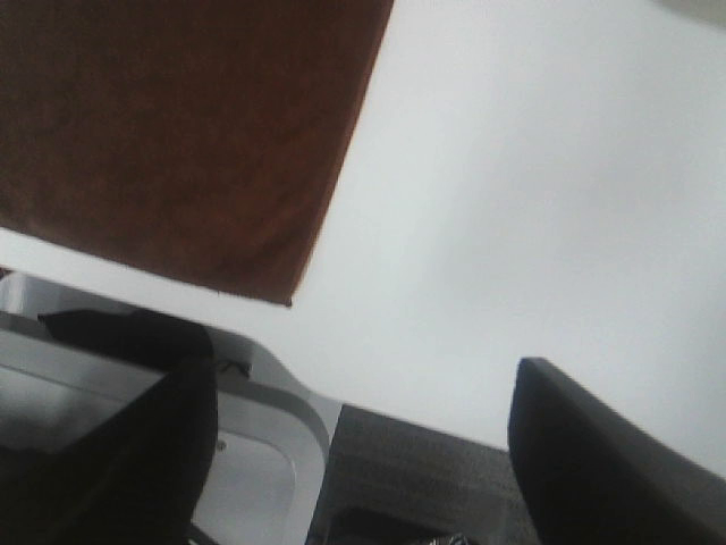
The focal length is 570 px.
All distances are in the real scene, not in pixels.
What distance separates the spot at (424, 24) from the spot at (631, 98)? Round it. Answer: 10 centimetres.
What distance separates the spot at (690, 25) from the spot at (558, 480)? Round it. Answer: 24 centimetres.
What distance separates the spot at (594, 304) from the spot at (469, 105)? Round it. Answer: 11 centimetres.
